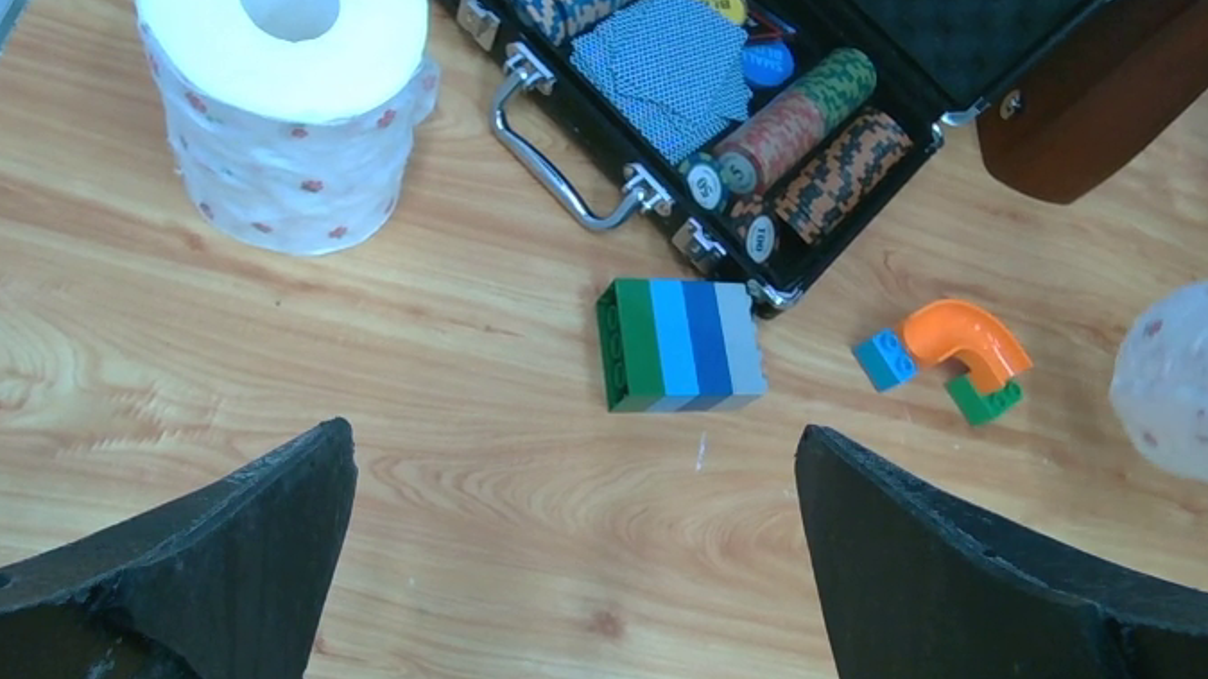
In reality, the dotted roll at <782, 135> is 0.038 m wide.
